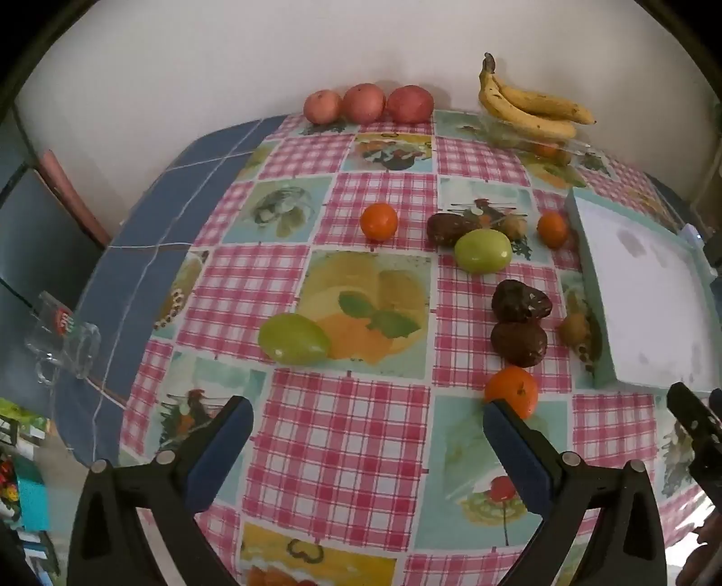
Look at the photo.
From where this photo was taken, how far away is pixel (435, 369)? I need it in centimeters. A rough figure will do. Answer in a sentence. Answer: From where the picture was taken, pixel (435, 369) is about 20 centimeters away.
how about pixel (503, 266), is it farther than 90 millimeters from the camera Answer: Yep.
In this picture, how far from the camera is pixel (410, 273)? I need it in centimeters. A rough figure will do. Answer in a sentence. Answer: Seen from the camera, pixel (410, 273) lies at a depth of 24 centimeters.
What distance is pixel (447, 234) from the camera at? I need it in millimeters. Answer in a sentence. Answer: From where the picture was taken, pixel (447, 234) is about 229 millimeters away.
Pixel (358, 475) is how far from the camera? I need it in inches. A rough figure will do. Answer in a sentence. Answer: Pixel (358, 475) appears at a camera distance of 7 inches.
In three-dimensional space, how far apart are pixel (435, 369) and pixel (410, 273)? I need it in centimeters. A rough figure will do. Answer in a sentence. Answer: Taking depth into account, pixel (435, 369) and pixel (410, 273) are 9 centimeters apart.
